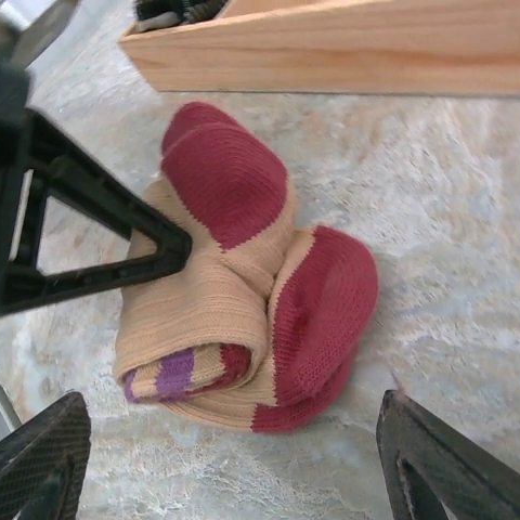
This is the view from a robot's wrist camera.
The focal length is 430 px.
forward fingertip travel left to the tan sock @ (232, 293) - 6cm
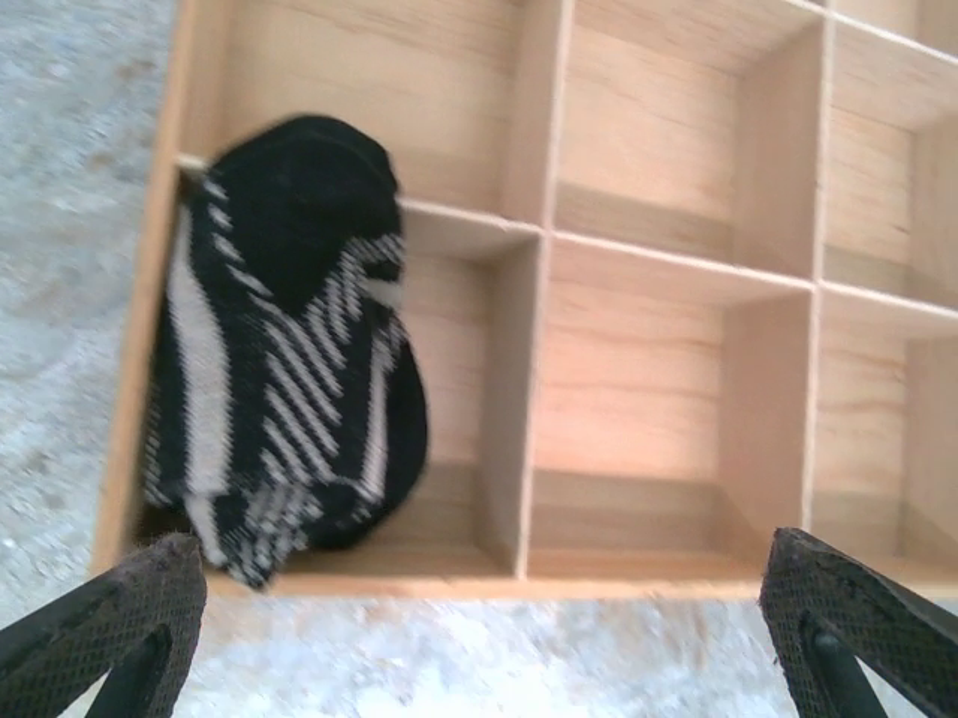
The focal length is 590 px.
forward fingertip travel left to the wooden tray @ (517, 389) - 10cm
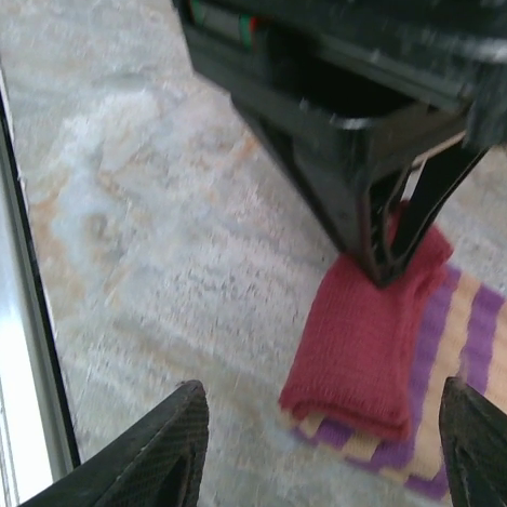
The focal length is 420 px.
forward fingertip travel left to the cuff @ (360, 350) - 3cm
